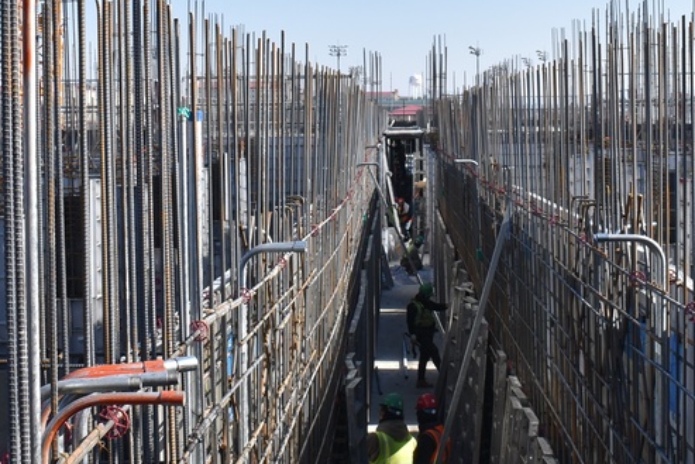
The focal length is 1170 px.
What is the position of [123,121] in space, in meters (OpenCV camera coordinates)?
(-0.68, -0.33, 3.57)

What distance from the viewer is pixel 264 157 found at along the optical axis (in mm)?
6622

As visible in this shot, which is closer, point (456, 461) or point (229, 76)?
point (229, 76)

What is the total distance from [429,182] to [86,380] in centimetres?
2213

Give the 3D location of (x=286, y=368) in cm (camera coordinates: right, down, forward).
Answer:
(-34, 77, 667)

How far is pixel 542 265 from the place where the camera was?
8051 mm

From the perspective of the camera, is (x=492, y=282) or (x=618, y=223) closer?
(x=618, y=223)

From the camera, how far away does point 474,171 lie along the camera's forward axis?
14457mm

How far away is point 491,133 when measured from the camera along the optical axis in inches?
508

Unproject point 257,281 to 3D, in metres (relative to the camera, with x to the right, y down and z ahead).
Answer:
(-0.45, 0.25, 5.93)

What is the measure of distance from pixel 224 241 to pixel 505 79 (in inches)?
243

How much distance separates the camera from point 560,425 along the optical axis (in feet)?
23.7

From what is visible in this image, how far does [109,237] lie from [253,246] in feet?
8.60

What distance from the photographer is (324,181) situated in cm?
994

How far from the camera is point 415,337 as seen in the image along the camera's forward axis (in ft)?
42.4

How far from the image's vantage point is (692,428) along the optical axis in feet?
14.8

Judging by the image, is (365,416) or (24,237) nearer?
(24,237)

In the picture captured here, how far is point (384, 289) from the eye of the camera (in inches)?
764

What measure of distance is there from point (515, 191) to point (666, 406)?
541 centimetres

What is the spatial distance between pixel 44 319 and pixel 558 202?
16.5 feet

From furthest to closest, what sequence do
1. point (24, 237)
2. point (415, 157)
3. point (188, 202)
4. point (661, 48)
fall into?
point (415, 157) > point (661, 48) > point (188, 202) > point (24, 237)

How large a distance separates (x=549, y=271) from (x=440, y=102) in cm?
1617

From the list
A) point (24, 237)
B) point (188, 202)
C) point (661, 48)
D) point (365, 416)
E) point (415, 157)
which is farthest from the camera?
point (415, 157)
